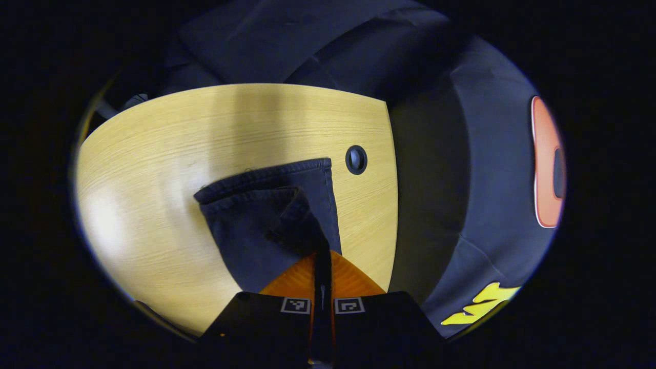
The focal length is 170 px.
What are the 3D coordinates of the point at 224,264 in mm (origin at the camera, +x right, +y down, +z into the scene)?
(-139, 120, 169)

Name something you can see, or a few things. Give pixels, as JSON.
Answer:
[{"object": "table", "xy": [154, 154]}]

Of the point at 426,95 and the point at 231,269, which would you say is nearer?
the point at 231,269

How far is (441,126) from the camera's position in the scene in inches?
9.55

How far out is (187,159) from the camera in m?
0.134

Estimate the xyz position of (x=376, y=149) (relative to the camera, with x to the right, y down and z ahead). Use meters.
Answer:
(0.107, -0.093, 0.333)

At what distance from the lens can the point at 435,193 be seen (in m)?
0.296

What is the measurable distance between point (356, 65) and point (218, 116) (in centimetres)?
40.8

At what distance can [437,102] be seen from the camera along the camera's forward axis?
0.227 meters

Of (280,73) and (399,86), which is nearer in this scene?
(399,86)

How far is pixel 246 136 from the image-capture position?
17.6 centimetres

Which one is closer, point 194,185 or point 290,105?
point 194,185

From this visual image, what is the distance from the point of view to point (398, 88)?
29.8 centimetres

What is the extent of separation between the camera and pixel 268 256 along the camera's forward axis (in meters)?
0.195

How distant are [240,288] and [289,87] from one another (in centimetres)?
35.0

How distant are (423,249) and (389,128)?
1.179 feet

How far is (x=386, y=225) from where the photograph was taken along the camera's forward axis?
1.290ft
